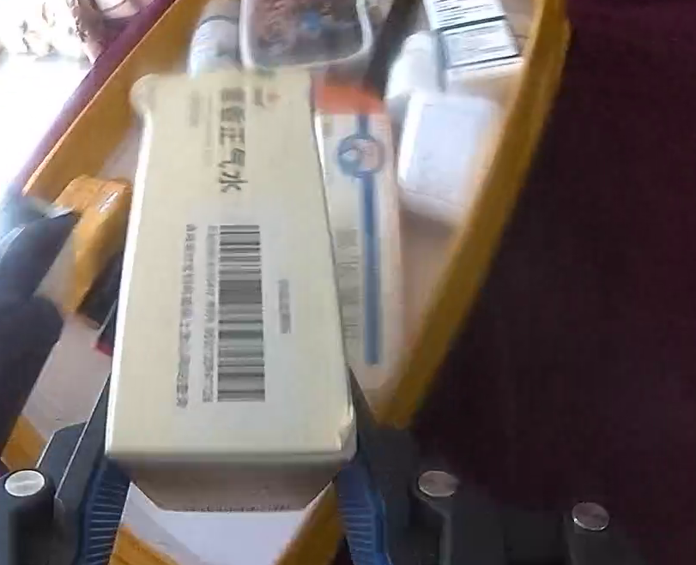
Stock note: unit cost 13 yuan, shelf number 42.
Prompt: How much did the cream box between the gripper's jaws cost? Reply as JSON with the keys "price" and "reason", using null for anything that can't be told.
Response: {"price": null, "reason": "The photo doesn't show what the box cost."}

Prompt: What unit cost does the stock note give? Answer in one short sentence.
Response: The unit cost given is 13 yuan.

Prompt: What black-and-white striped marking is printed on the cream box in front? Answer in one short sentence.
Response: It has a barcode printed on it.

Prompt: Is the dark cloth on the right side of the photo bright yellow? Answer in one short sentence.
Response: No, the cloth on the right is a dark maroon colour.

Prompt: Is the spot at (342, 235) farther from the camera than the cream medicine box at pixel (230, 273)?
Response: yes

